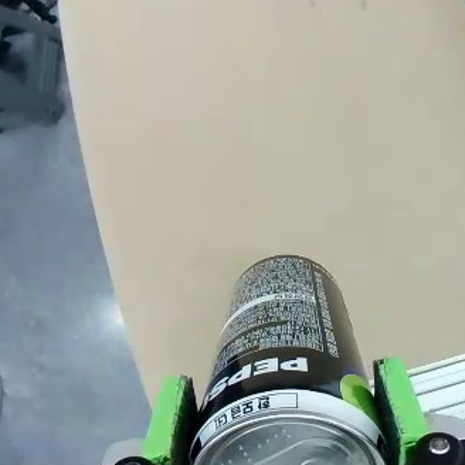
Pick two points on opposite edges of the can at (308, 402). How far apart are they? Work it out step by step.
Real size ~ 4.6 cm
Edge pixels: (199, 424), (369, 391)
Size in pixels = sqrt((369 - 199)**2 + (424 - 391)**2) = 173 px
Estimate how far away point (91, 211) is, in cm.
152.4
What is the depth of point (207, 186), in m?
0.565
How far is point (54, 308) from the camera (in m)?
1.558
